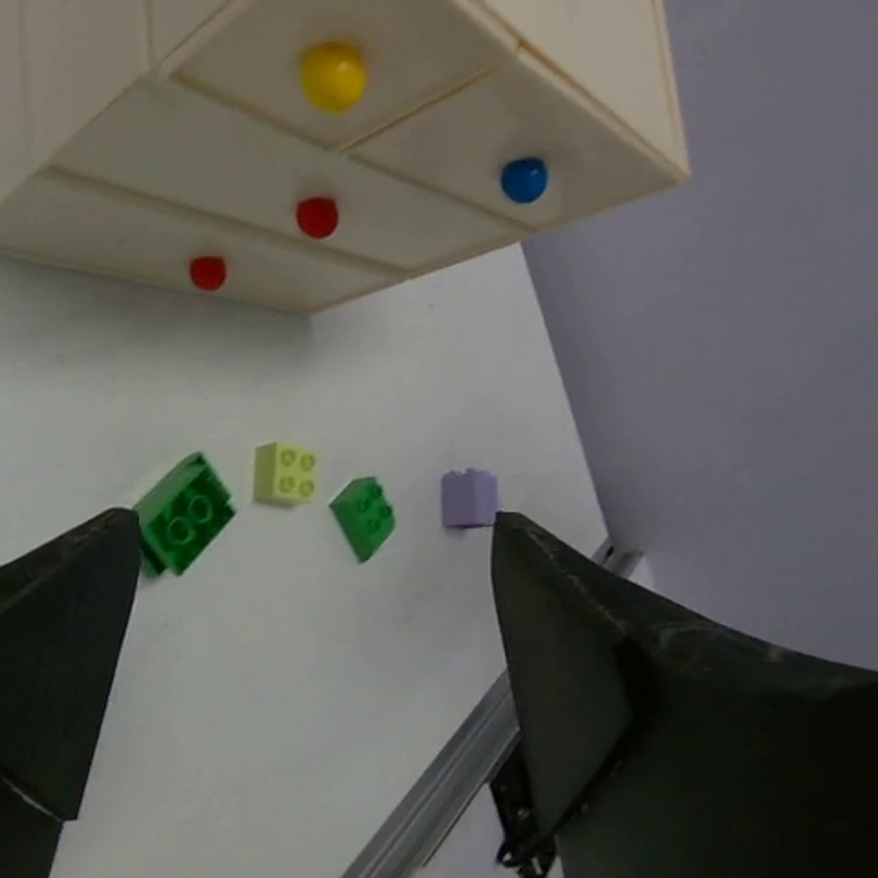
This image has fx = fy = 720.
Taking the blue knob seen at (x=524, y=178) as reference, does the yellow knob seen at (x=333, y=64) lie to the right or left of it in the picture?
Left.
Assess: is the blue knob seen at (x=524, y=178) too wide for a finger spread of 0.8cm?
Yes.
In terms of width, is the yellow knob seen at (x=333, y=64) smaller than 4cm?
Yes.
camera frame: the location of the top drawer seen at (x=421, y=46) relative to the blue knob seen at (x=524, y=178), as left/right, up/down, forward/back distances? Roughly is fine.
Left 5cm, then up 1cm, then back 8cm.
